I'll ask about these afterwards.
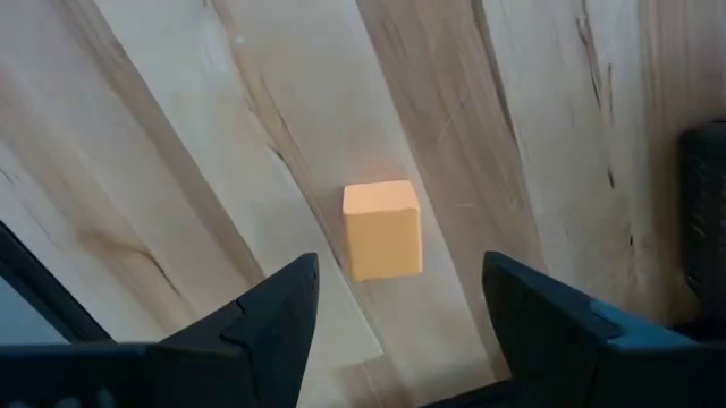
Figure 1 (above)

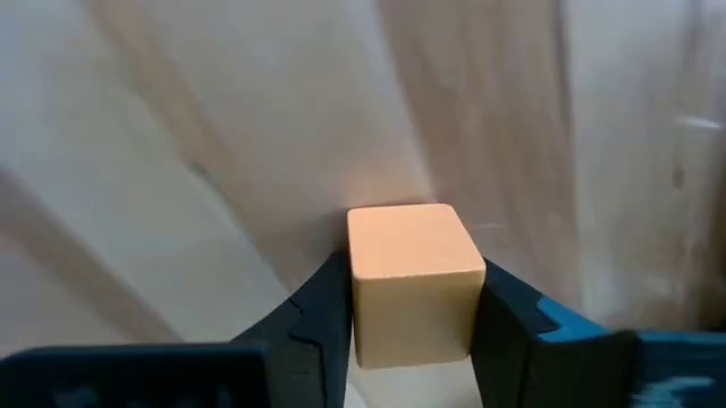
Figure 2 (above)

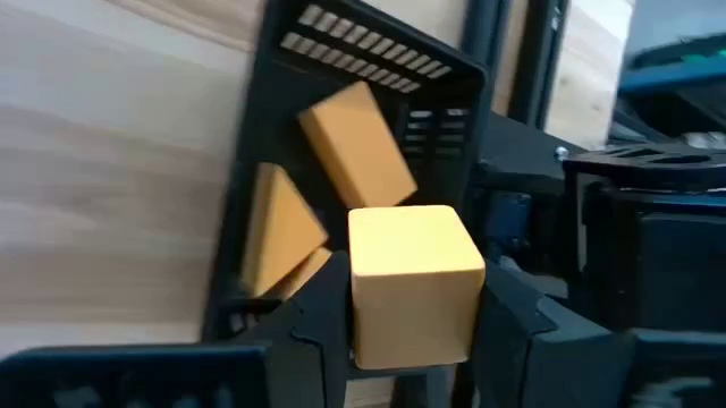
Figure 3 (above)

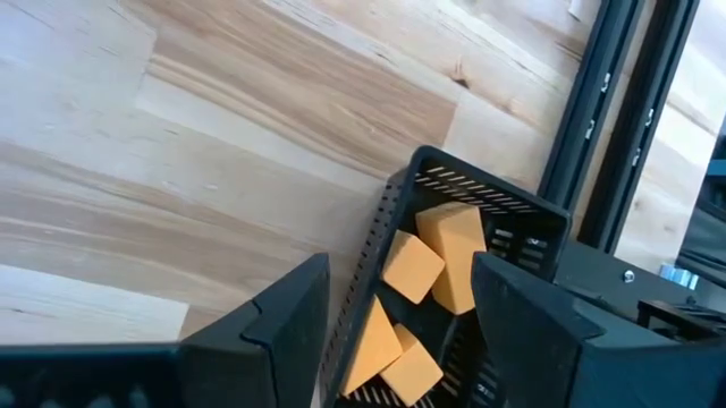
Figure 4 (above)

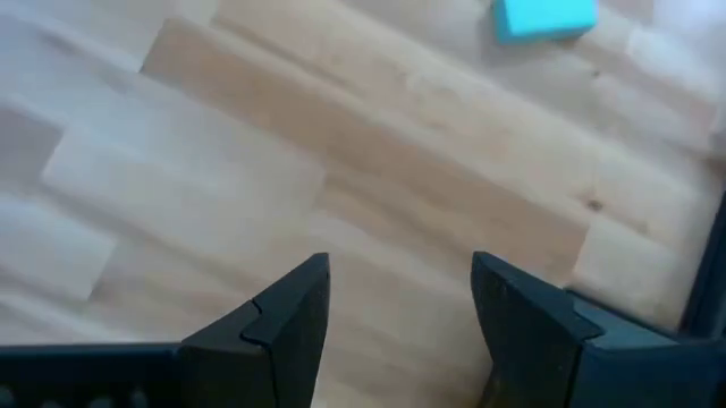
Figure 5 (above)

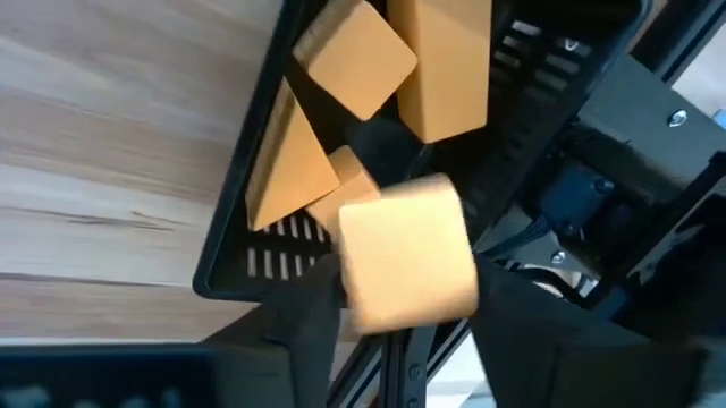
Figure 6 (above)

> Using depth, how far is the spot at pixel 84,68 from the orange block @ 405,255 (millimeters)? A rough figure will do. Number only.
132
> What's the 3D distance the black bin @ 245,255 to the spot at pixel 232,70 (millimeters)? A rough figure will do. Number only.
74
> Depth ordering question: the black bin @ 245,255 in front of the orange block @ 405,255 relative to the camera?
no
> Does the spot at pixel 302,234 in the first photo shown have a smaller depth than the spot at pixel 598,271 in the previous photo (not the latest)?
yes
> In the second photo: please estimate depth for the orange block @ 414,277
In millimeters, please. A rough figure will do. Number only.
80
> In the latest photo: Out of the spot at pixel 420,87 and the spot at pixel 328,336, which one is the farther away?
spot at pixel 420,87
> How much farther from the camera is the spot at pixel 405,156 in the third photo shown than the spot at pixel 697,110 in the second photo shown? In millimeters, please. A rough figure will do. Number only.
108
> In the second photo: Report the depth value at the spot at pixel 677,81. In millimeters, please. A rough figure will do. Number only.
106
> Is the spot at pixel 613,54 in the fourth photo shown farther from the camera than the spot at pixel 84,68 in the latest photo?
yes
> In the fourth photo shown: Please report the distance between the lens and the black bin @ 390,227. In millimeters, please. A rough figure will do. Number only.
178
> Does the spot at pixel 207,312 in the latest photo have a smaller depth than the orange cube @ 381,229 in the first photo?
no
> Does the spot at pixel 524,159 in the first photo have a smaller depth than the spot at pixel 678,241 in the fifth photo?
yes
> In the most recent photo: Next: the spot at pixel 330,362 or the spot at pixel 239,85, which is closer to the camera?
spot at pixel 330,362
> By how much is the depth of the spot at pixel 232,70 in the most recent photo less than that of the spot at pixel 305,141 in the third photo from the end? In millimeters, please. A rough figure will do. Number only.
66
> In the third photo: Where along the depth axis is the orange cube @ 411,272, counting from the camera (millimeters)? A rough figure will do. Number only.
79
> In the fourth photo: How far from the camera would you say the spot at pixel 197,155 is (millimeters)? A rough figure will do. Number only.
191
